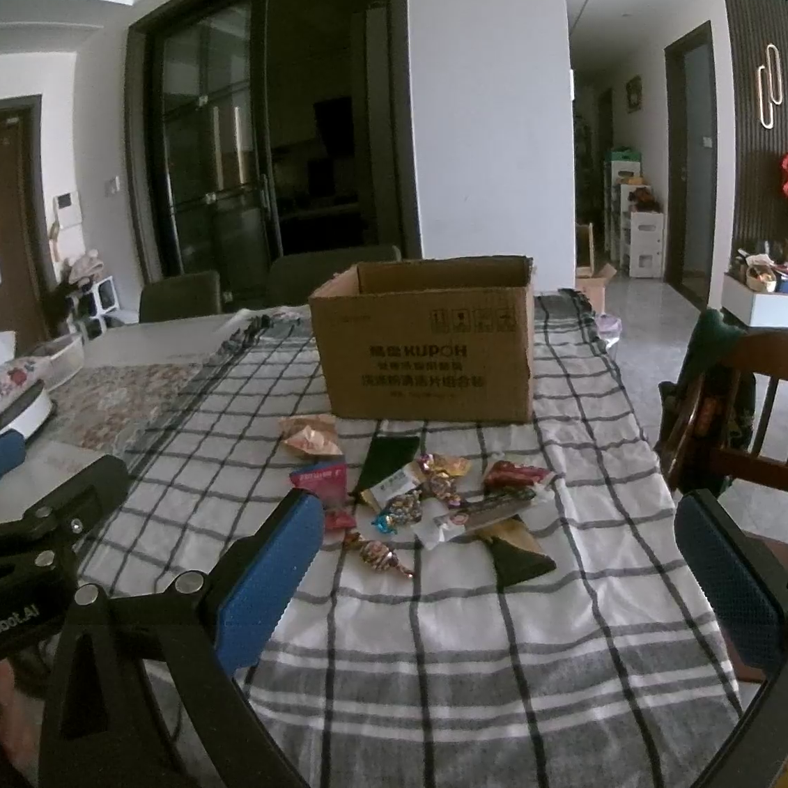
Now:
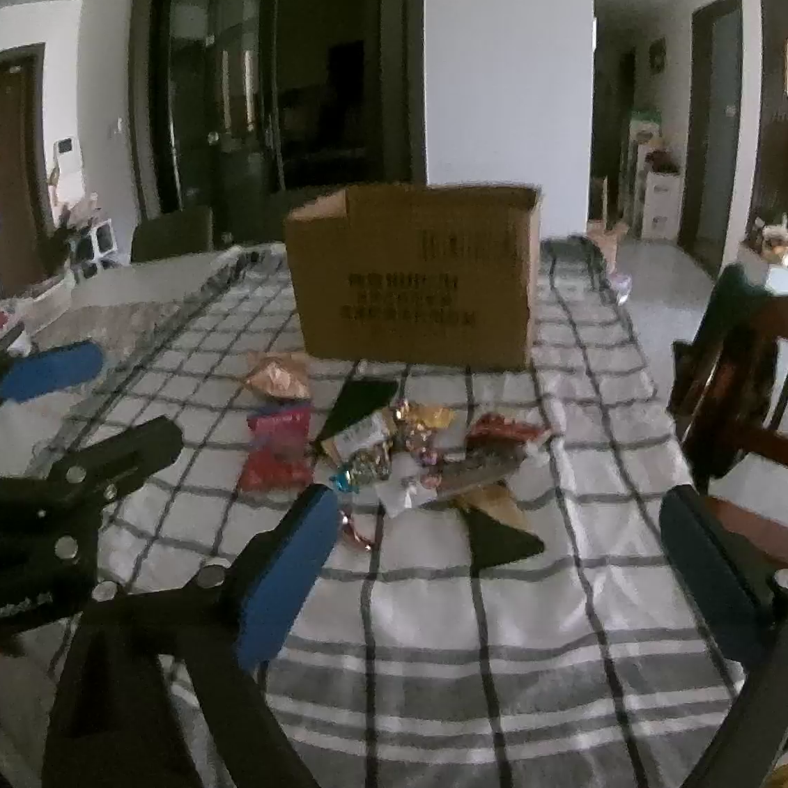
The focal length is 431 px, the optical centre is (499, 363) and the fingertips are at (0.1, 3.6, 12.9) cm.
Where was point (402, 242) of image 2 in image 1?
[416, 317]
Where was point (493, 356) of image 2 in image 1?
[500, 411]
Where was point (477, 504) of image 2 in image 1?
[498, 535]
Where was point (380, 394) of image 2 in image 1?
[406, 449]
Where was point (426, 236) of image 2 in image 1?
[437, 312]
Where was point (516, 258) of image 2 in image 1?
[516, 328]
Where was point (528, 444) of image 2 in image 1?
[536, 484]
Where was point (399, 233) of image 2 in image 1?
[413, 310]
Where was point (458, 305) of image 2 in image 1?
[467, 370]
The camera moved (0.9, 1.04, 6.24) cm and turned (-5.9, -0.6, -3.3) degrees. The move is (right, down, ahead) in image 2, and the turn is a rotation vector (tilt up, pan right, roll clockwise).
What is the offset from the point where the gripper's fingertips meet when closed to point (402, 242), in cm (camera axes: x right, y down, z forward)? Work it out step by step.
Match in image 1: (416, 317)
Lens distortion: too large to triangulate
Depth by eye: about 34.2 cm
Right of the camera: about -8.1 cm
Down from the camera: about -10.1 cm
Offset = (right, down, depth) - fingertips = (-8.1, -10.1, 34.2) - (0.1, 3.6, 12.9) = (-8.2, -13.7, 21.3) cm
If I closed now, would that point be between the fingertips? no
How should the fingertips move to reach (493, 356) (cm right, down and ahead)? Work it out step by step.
Match in image 1: (500, 411)
Lens distortion: small
Without the rotation = (500, 411) rotated by (5.9, 0.6, 3.3) degrees = (503, 367)
Disparity in y = 367 - 356 = 11 px
Pixels from centre = 367 - 363 = 4 px
Depth = (focal length * move down - pixels from centre * move ahead) / disparity = (431 * 1.04 - 4 * 6.24) / 11 = (448.24 - 24.96) / 11 = 423.28 / 11 = 38.5 cm
Right of the camera = (x - centre x) * depth / focal length = (493 - 499) * 38.5 / 431 = -0.5 cm
Down from the camera = (y - centre y) * depth / focal length = (356 - 363) * 38.5 / 431 = -0.6 cm
Offset = (right, down, depth) - fingertips = (-0.5, -0.6, 38.5) - (0.1, 3.6, 12.9) = (-0.6, -4.2, 25.6) cm
If I closed now, would that point be between the fingertips? no
